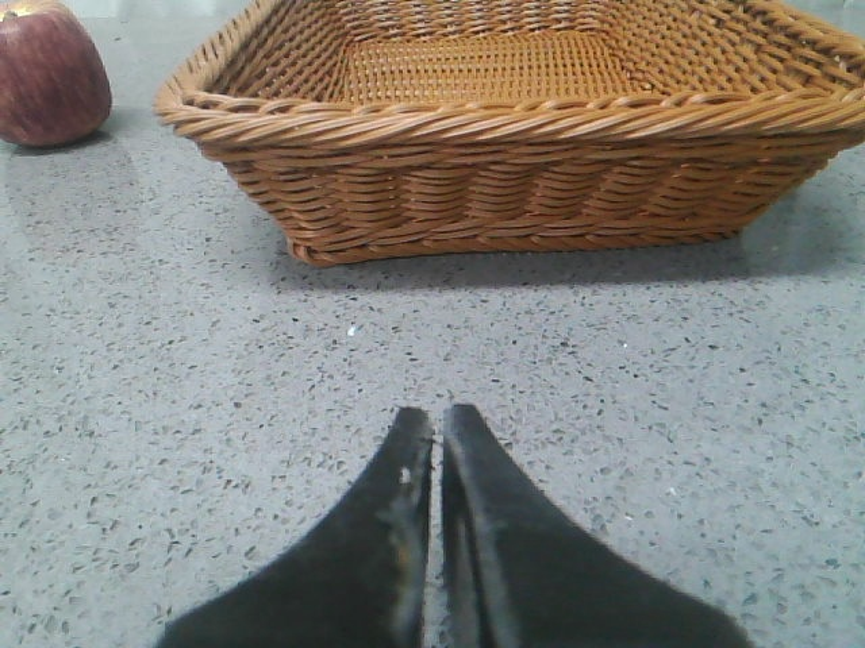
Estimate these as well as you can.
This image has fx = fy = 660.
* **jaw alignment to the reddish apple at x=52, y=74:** left: 7.1 inches, up: 2.3 inches
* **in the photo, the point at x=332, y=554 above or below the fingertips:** below
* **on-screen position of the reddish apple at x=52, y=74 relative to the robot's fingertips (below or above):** above
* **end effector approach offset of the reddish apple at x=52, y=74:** 9.7 inches
